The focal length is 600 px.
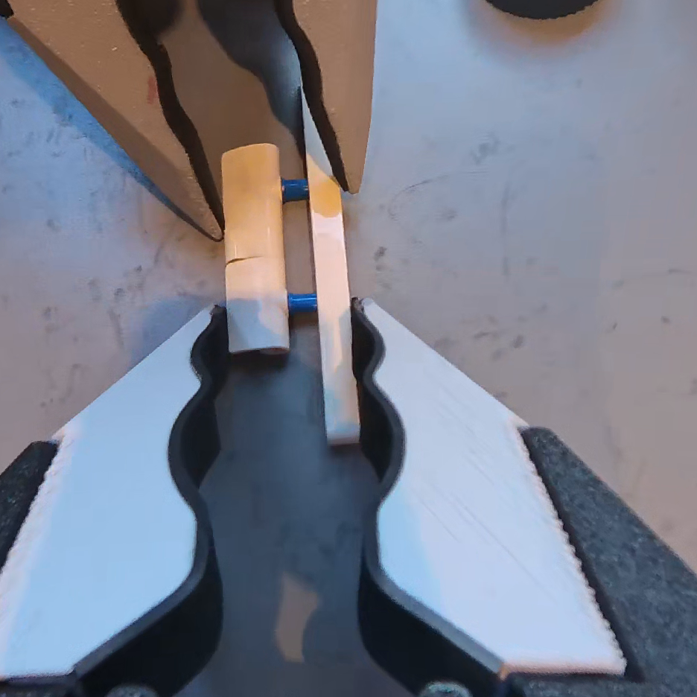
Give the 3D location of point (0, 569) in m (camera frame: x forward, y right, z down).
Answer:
(0.067, -0.043, 0.027)

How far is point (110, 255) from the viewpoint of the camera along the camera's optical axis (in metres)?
0.158

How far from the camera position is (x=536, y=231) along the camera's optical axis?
0.163 meters

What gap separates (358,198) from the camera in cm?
16.4

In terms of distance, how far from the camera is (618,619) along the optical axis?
70mm

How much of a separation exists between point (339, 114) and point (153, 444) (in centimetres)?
8.8

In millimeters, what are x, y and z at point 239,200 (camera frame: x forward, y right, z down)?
(156, -30, -38)

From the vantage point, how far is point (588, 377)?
0.501ft

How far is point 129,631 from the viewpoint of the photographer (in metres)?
0.062

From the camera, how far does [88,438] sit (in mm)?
90

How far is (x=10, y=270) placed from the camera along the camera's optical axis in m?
0.156

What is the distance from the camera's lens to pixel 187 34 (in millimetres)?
177

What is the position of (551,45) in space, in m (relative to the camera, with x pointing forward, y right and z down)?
(0.177, 0.054, -0.083)
